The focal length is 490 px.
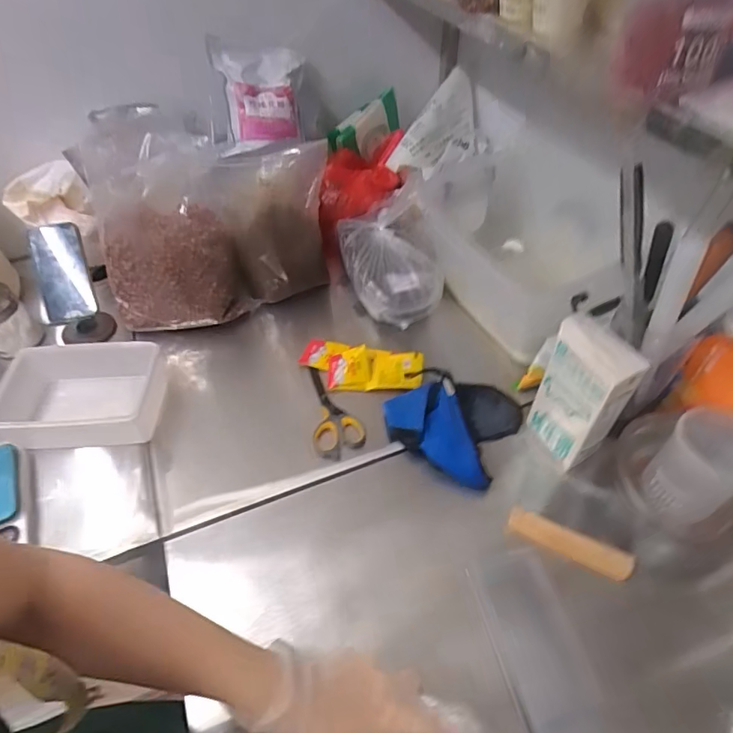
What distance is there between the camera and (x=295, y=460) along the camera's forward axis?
0.718m

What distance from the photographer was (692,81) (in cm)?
42.3

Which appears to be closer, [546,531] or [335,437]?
[546,531]

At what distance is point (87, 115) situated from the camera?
901mm

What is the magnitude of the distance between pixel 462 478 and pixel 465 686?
25.2 centimetres

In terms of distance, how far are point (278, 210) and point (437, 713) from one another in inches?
28.90

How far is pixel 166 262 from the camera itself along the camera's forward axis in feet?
2.677

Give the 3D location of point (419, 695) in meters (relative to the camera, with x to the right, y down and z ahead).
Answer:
(0.046, 0.288, 0.432)

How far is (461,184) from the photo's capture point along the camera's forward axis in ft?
3.040

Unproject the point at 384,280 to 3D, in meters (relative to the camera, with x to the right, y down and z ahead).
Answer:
(0.031, -0.151, 0.866)

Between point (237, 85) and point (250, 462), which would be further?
point (237, 85)

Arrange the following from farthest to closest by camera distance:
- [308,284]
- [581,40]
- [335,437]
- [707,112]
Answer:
[308,284]
[335,437]
[581,40]
[707,112]

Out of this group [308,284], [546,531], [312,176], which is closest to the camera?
[546,531]

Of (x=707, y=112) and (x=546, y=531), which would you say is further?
(x=546, y=531)

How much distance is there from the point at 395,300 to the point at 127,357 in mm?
442

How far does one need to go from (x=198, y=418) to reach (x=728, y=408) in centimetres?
78.1

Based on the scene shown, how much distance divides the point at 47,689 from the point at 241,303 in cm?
66.2

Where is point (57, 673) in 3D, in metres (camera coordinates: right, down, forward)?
(-0.203, 0.202, 0.324)

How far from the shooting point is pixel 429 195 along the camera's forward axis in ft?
3.055

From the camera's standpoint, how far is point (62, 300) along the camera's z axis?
2.712 feet

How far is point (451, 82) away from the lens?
3.315ft

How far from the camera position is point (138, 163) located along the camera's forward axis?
721 mm

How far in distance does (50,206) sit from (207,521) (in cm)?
66.9
